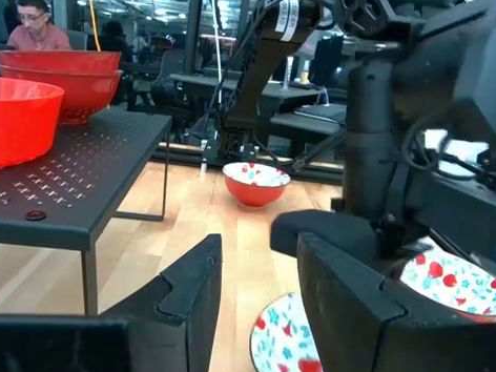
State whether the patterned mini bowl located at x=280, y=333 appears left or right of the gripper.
Right, that's it.

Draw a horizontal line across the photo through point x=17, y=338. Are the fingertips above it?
Yes.

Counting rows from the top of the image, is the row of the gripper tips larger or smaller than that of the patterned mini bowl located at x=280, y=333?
The row number is smaller for the gripper tips.

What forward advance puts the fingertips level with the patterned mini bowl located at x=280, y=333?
Approx. 12.8 cm.

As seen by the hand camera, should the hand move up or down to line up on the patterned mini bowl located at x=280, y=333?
In the picture, down.

